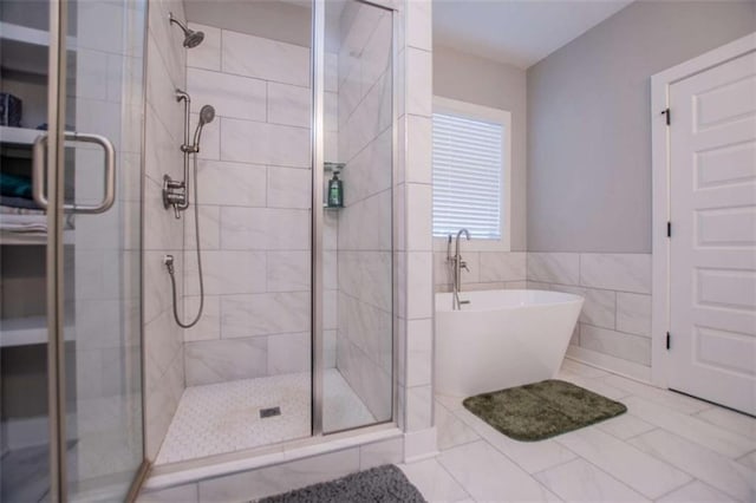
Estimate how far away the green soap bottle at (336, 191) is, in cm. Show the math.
Endpoints: (335, 170), (335, 208)
Physical size ~ 22.3 cm
Size in the image = 208 - 170 = 38 px
Focal length ~ 330 px
Distance from the camera = focal length * physical size / size in the image = 330 * 22.3 / 38 = 193.7 cm
